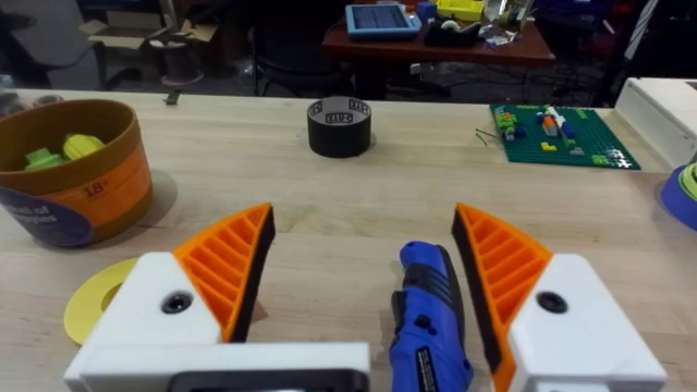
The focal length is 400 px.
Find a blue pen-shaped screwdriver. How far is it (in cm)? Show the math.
Position in the image: (429, 316)
Edges: (393, 316), (463, 316)
Span in the image = 463 - 393 = 70 px
Real span ≈ 5.1 cm
Depth = focal length * real span / span in the image = 400 * 5.1 / 70 = 29.1 cm
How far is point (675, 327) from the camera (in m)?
0.326
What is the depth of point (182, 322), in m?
0.114
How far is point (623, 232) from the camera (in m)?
0.412
